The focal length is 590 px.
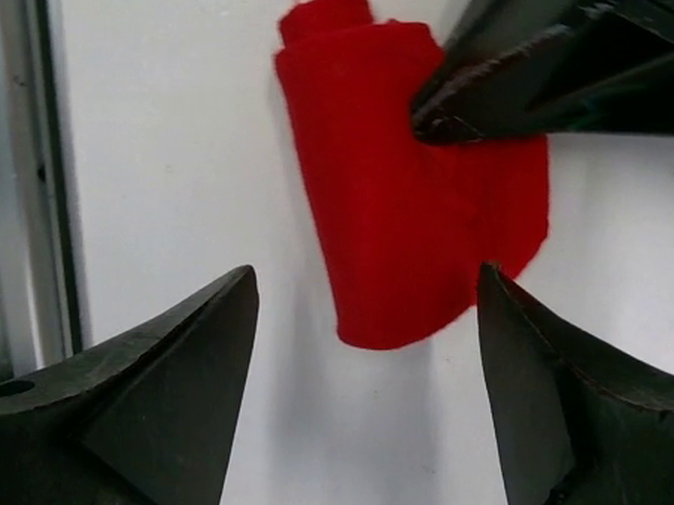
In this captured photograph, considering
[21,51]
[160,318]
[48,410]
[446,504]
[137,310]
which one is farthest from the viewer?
[446,504]

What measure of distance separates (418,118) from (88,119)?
10.1 cm

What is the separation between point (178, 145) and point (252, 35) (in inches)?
1.62

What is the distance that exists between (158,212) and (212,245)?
0.020m

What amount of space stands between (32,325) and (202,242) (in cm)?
6.4

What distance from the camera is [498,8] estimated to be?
0.130m

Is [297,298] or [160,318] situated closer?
[160,318]

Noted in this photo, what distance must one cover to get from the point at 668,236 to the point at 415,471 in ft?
0.410

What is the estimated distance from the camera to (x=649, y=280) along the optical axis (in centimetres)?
19.5

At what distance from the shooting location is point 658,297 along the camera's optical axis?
0.197 metres

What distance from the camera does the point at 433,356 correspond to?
0.679 feet

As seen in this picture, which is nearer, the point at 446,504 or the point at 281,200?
the point at 281,200

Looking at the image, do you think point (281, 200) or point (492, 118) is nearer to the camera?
point (492, 118)

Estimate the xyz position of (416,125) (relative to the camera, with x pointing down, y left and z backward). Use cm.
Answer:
(-3.5, -2.2, -16.0)

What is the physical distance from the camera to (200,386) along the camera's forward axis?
0.358 feet

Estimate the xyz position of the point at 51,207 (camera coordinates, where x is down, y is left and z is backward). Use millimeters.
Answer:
(-15, 90, -191)

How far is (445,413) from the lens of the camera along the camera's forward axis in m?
0.214

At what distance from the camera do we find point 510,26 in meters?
0.123

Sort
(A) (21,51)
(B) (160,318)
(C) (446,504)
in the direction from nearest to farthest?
(B) (160,318) → (A) (21,51) → (C) (446,504)

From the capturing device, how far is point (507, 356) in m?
0.110

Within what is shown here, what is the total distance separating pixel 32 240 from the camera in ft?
0.637

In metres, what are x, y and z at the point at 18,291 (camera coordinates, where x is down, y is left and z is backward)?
(0.012, 0.103, -0.200)
